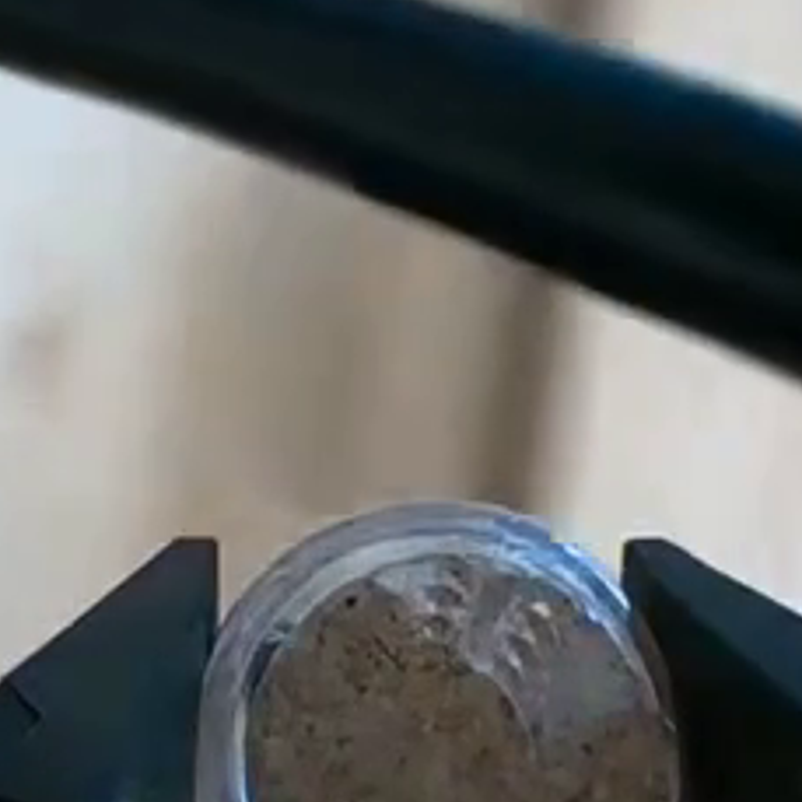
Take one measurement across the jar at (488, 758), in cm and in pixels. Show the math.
Physical size ≈ 3.6 cm
Edges: (201, 758), (677, 758)
Size in pixels = 677 - 201 = 476 px
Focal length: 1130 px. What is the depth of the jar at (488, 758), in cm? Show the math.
Depth = focal length × physical size / size in pixels = 1130 × 3.6 / 476 = 8.5 cm
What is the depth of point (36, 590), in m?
0.222
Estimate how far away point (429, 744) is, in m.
0.083
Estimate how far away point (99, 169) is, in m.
0.231
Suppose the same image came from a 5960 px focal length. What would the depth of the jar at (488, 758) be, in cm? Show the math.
Depth = focal length × physical size / size in pixels = 5960 × 3.6 / 476 = 45.1 cm
